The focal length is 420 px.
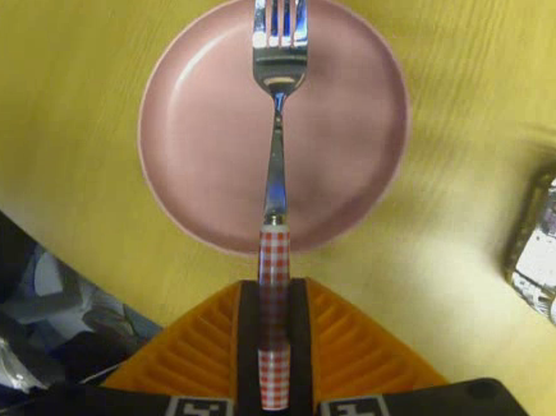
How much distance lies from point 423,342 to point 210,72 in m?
0.286

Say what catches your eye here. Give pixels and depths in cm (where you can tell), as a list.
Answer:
- pink plate (220, 123): 30.7 cm
- fork (280, 32)

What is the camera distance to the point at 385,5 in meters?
0.270

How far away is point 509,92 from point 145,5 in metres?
0.325

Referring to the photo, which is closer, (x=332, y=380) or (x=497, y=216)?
(x=332, y=380)

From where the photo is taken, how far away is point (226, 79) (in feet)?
0.990

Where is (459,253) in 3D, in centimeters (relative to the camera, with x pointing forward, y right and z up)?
(27.1, 12.4, -4.1)

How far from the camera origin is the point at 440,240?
0.275m

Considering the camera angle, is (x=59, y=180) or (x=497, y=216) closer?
(x=497, y=216)

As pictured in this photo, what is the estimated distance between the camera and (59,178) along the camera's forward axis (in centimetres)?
36.7

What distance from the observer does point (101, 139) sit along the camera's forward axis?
13.75 inches

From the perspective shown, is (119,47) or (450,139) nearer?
(450,139)

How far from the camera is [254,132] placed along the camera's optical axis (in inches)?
11.80

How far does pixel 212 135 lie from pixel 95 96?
138 millimetres

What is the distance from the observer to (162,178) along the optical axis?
312 mm

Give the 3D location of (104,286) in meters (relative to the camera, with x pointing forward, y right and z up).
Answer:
(0.360, -0.158, -0.089)

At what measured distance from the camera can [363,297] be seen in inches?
11.58

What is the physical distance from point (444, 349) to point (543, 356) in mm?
84
